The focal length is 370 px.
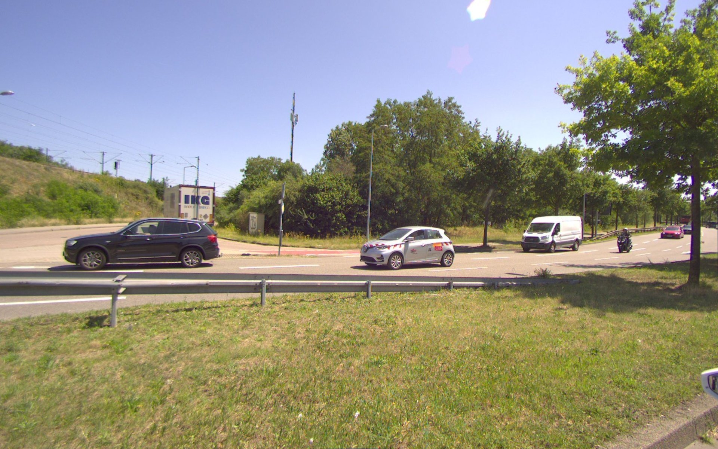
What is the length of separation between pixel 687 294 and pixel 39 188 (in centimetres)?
4780

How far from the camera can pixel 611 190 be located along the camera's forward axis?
40.5m

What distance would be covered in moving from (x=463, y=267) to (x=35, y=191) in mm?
42050

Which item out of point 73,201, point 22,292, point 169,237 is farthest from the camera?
point 73,201

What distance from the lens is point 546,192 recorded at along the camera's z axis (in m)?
32.5

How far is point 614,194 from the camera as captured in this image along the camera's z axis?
132 feet

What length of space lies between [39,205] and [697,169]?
144 ft

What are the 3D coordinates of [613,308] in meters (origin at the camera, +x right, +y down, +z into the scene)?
(4.36, 1.35, 6.37)

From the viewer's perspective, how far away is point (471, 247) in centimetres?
2592

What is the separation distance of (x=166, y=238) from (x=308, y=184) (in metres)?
19.8

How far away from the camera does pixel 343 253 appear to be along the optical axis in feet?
62.0

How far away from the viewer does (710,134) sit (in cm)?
727

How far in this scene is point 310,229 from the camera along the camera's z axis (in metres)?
31.6

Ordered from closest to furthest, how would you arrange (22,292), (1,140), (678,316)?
(22,292), (678,316), (1,140)

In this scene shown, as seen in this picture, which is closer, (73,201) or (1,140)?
(73,201)

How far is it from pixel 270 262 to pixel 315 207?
17100 millimetres

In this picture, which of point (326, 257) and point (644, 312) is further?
point (326, 257)

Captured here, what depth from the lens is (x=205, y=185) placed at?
2862 cm

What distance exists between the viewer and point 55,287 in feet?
16.4

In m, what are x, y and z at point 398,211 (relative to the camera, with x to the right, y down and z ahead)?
(3.52, -1.38, 34.89)

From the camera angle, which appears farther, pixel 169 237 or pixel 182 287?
pixel 169 237

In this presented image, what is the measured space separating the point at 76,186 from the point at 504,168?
4725cm

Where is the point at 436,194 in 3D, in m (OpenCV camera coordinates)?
(7.47, -3.18, 36.95)
